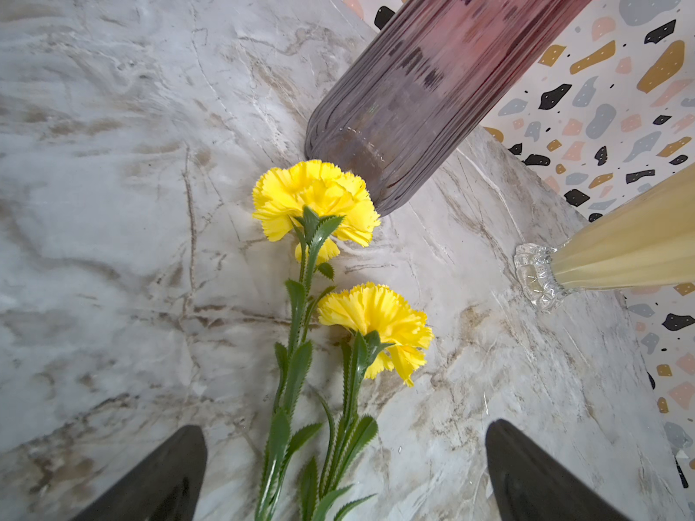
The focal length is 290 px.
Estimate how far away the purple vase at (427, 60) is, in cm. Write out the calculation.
Real size ≈ 7.7 cm
Endpoints: (387, 23), (485, 114)
Size in the image = √((485 − 387)² + (114 − 23)²) = 134 px
Distance from the camera = focal length × real size ÷ size in the image = 290 × 7.7 ÷ 134 = 16.7 cm
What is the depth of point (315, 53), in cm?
28.8
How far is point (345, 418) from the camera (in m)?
0.167
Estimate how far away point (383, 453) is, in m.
0.196
